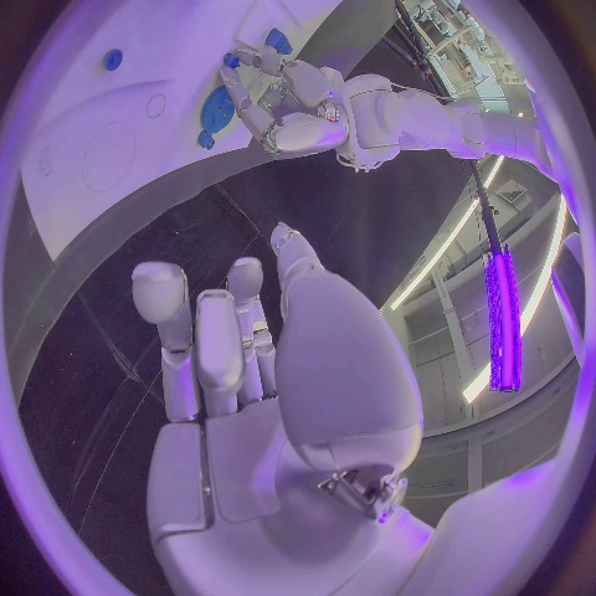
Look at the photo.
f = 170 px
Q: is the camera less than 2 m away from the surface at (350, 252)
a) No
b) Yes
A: b
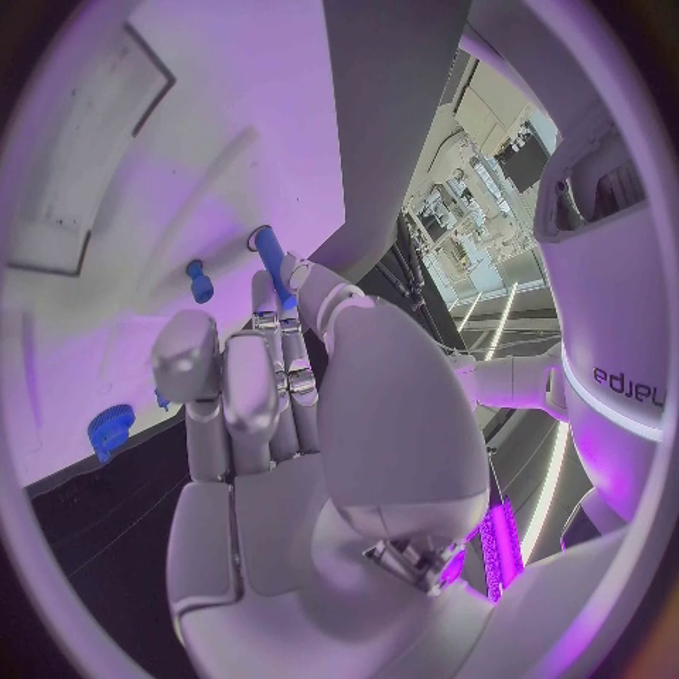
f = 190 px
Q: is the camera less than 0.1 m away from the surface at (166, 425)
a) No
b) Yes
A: a
